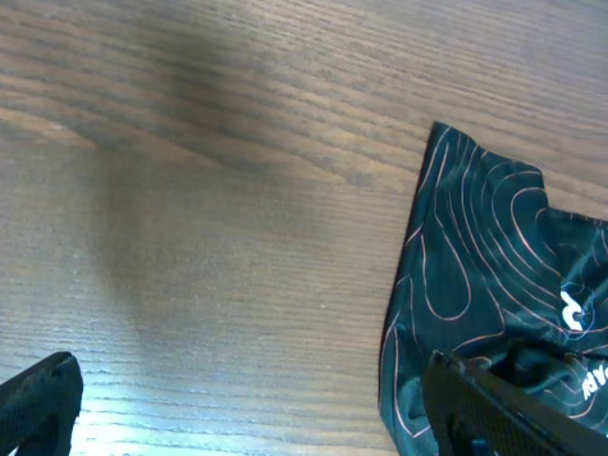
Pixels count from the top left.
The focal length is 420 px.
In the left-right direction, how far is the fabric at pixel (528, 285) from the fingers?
Maybe 20.2 cm to the right.

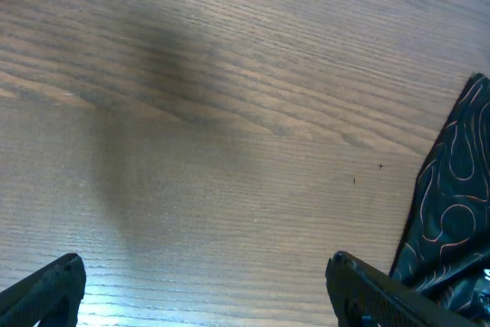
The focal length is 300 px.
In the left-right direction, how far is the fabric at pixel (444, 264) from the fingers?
Maybe 24.9 cm to the right.

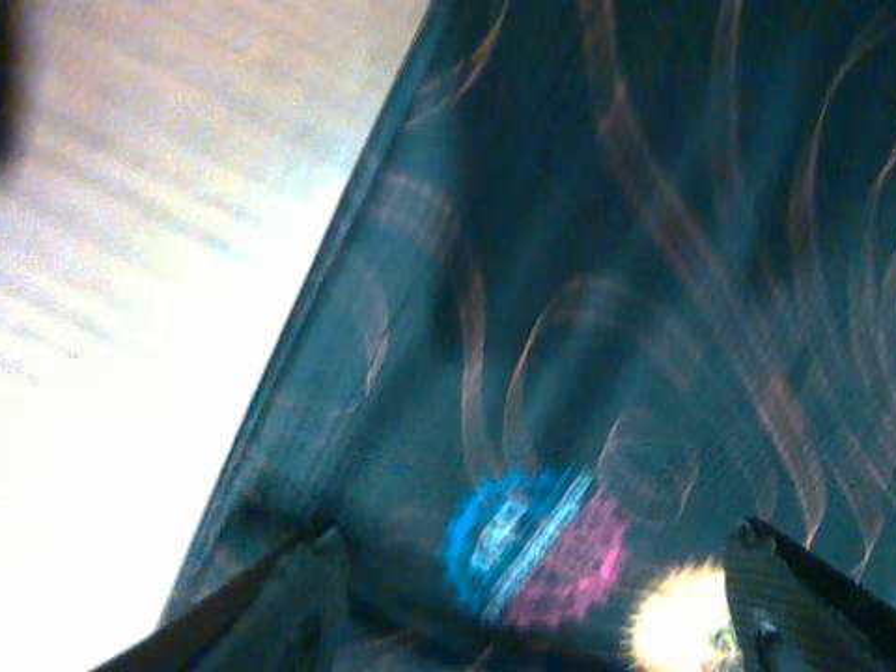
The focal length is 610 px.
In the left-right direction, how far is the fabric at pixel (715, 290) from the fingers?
Maybe 3.5 cm to the right.

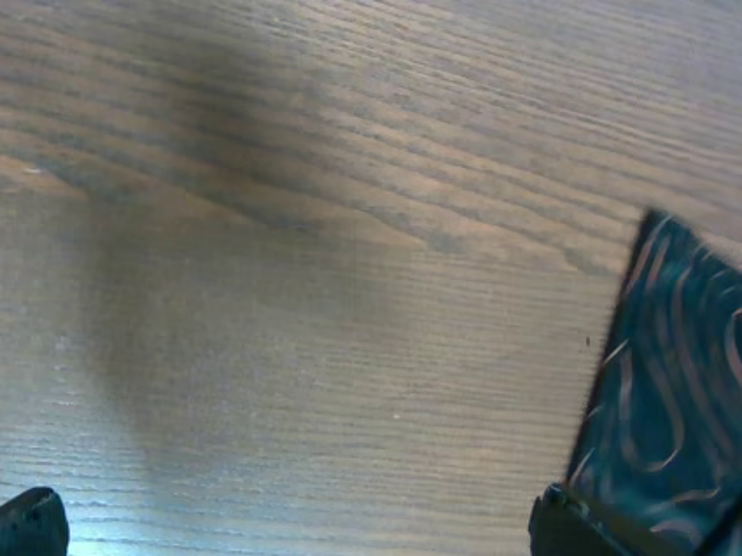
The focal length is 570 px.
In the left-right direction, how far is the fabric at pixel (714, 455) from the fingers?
Maybe 22.5 cm to the right.

